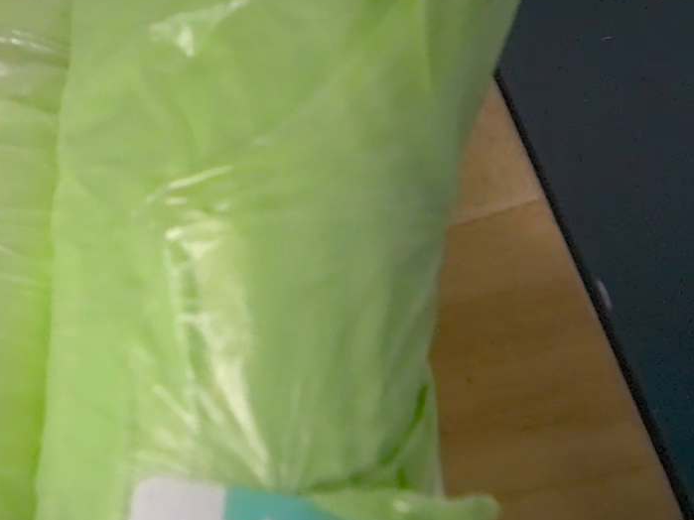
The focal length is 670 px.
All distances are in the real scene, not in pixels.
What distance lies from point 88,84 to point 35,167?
2.6 cm

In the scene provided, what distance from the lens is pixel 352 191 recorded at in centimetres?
7.7

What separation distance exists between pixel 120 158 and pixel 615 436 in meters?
0.09

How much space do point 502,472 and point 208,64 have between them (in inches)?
2.99

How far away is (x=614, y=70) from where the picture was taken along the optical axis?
1.113ft

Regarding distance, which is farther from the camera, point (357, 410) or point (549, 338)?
point (549, 338)

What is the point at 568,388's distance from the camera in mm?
120

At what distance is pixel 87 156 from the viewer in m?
0.08

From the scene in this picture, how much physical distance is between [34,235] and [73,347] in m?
0.03

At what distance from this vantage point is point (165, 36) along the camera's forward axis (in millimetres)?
79

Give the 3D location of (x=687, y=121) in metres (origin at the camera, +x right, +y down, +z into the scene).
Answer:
(0.138, -0.056, 0.328)

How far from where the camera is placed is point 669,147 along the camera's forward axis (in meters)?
0.32

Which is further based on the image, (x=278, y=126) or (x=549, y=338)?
(x=549, y=338)

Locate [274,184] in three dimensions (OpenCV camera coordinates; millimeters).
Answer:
(-9, -8, 75)

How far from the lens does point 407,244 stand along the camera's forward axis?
80mm

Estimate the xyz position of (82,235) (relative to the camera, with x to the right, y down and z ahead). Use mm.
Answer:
(-33, -3, 78)

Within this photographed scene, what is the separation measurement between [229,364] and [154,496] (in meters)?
0.01

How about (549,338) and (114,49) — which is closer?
(114,49)

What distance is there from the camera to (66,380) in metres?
0.08

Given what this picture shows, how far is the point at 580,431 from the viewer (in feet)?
0.39
